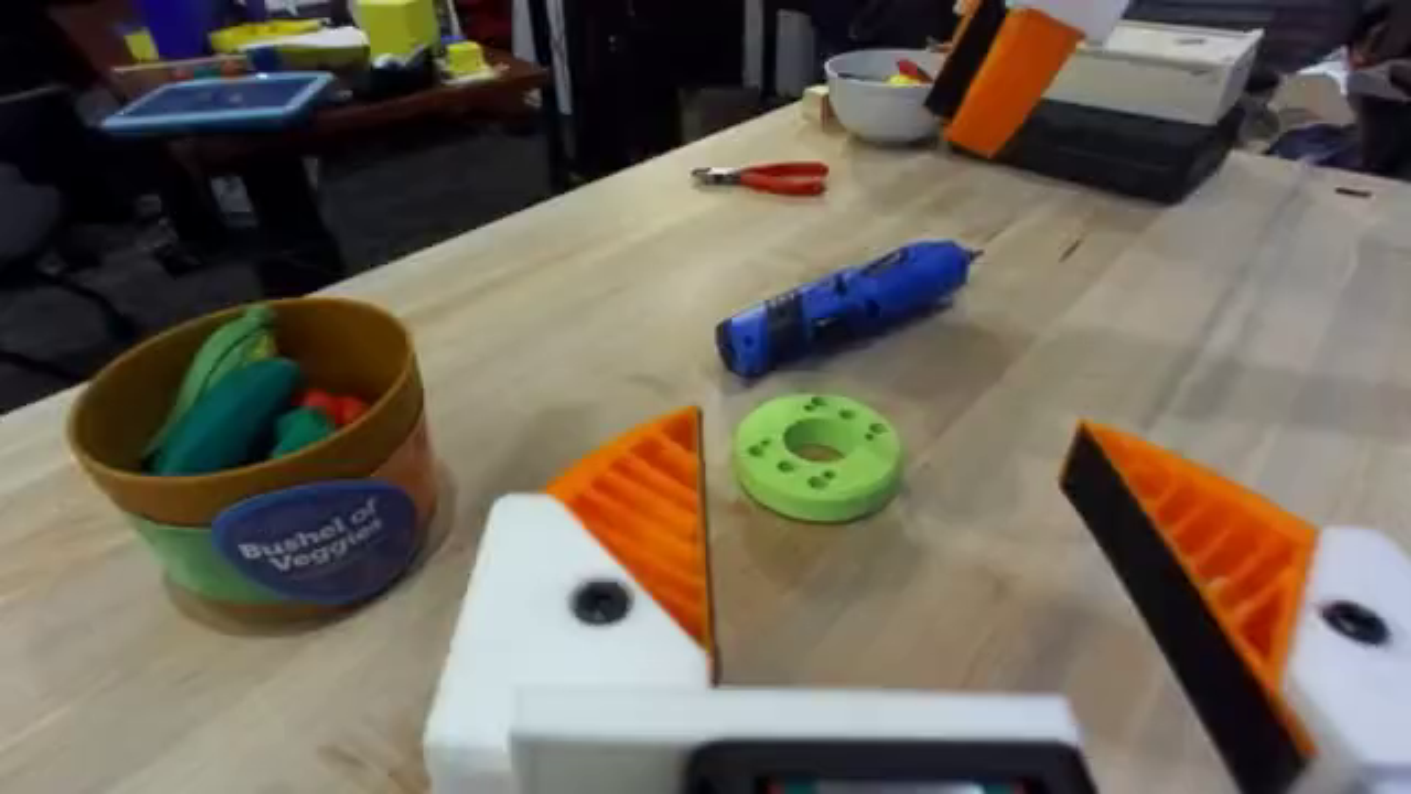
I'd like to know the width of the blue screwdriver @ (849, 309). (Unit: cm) 4.7 cm
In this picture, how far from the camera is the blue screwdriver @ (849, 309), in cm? 52.4 cm
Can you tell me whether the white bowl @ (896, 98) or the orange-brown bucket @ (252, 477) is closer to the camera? The orange-brown bucket
